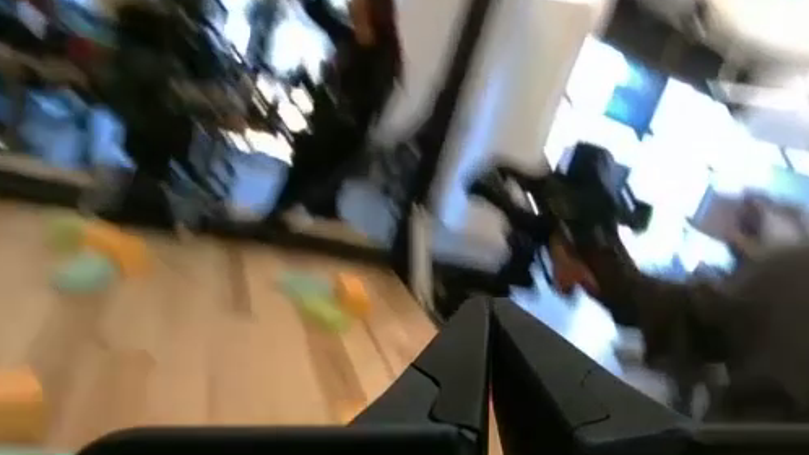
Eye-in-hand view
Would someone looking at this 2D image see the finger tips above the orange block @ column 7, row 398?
yes

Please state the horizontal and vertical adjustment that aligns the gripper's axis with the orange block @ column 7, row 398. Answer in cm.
left: 26.1cm and down: 14.0cm

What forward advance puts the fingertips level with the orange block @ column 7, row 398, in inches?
6.1in

